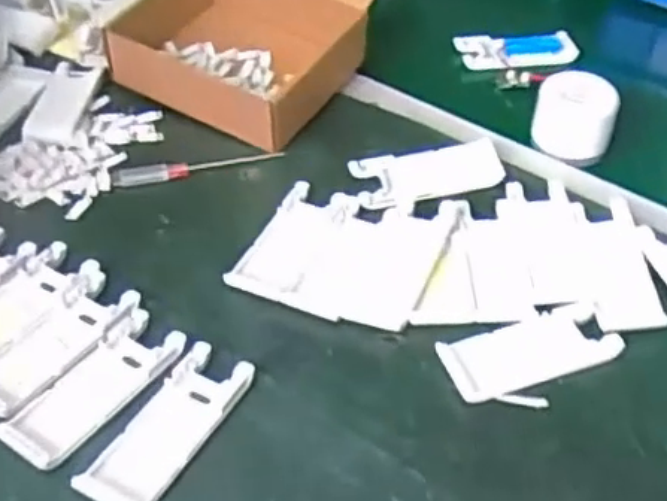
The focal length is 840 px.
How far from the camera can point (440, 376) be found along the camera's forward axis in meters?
0.48

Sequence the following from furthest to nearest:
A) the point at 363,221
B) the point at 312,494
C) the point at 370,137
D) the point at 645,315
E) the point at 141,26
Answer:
the point at 141,26, the point at 370,137, the point at 363,221, the point at 645,315, the point at 312,494

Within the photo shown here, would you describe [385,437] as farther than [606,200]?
No

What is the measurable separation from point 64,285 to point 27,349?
5.1cm

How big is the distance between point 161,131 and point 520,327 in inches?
12.49

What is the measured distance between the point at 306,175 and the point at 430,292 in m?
0.14

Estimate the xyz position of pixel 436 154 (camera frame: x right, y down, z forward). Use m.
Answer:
(0.075, -0.070, 0.611)

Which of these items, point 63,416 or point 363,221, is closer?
point 63,416

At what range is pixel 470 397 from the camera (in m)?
0.47

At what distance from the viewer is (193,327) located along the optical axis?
50.5 centimetres

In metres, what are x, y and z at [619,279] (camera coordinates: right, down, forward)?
(0.181, 0.018, 0.528)

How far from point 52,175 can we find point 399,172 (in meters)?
0.25

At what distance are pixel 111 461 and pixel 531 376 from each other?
235 mm

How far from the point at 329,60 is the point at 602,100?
0.21 metres

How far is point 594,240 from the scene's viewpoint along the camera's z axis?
0.55 m

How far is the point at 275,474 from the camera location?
44.0 centimetres

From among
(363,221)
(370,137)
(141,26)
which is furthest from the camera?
(141,26)

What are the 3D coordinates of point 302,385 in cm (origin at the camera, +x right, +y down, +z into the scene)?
(-1.8, 7.6, 48.0)

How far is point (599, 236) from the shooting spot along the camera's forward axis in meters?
0.55

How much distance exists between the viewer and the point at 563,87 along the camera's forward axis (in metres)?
0.62

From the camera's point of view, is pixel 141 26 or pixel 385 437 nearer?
pixel 385 437

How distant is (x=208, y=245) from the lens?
56.1cm

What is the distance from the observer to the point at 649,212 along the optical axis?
0.56 m
